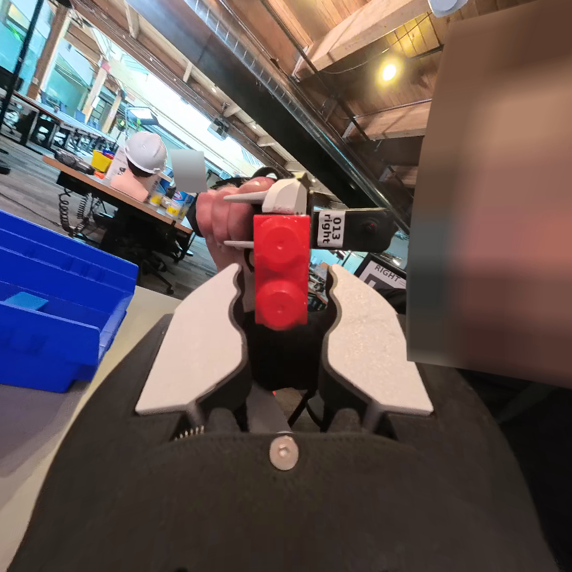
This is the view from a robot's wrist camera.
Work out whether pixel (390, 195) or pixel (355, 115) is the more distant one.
pixel (390, 195)
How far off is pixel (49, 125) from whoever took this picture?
14.6ft
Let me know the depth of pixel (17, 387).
0.8ft
